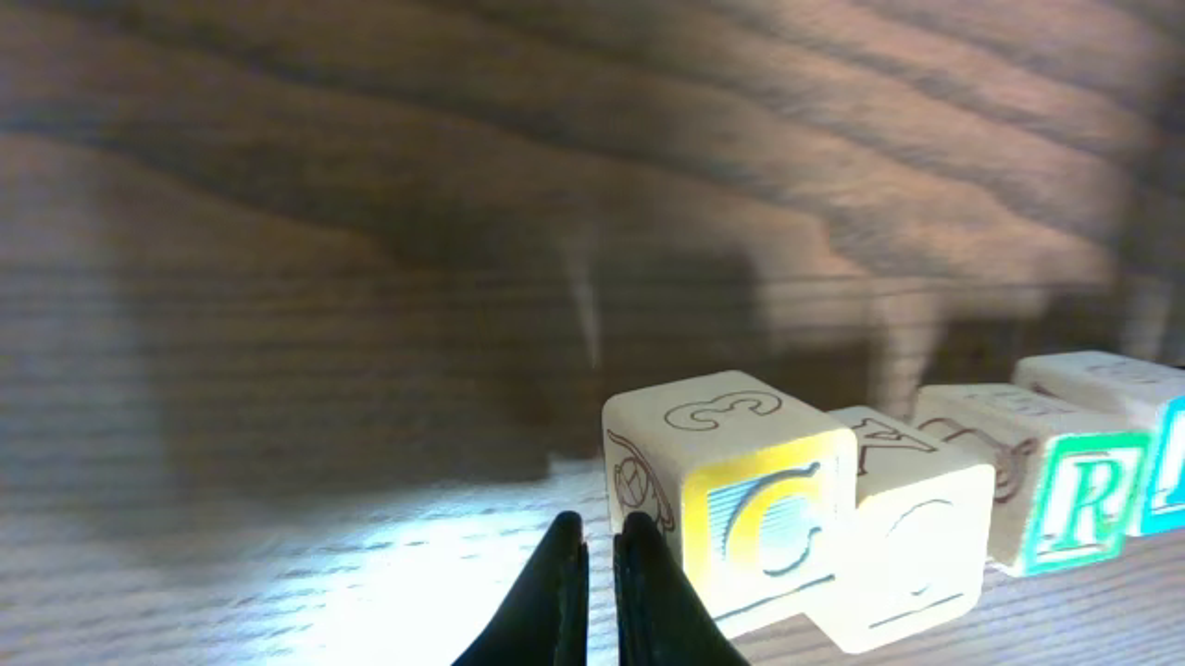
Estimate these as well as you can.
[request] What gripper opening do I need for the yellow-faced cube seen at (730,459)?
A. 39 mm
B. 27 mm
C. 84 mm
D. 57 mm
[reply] A
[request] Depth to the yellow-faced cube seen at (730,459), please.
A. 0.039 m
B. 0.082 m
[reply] B
